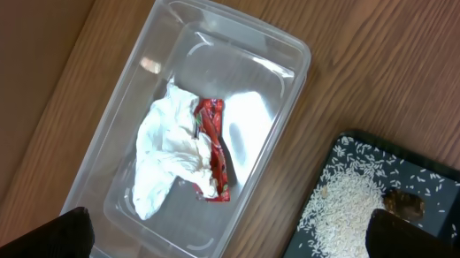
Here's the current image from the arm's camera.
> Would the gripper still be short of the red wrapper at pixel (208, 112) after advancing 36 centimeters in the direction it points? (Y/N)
N
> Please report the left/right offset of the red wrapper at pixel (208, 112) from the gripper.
1.1 inches left
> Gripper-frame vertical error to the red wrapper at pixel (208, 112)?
3.2 inches down
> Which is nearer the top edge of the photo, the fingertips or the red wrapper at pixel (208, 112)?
the red wrapper at pixel (208, 112)
